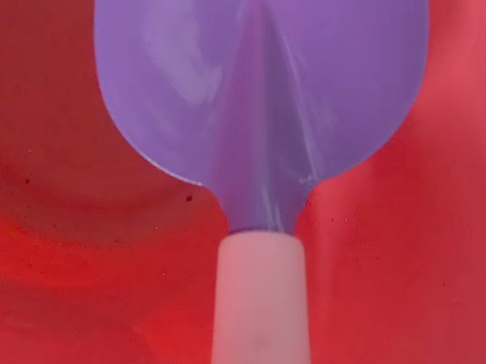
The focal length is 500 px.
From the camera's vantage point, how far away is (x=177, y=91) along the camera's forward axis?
0.382 ft

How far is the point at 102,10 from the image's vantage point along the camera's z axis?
0.115 m

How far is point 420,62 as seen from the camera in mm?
109

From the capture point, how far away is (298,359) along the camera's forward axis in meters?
0.089

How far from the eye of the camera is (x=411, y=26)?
0.108 meters

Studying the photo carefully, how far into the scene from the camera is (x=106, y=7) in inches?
4.52

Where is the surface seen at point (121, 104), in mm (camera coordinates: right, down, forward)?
(-28, -17, 117)

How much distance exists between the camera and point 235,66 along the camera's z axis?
0.115 meters

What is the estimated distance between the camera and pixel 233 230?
0.105 metres

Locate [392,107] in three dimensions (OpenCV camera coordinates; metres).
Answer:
(0.033, -0.015, 0.111)

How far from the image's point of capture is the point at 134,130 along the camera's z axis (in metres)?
0.117
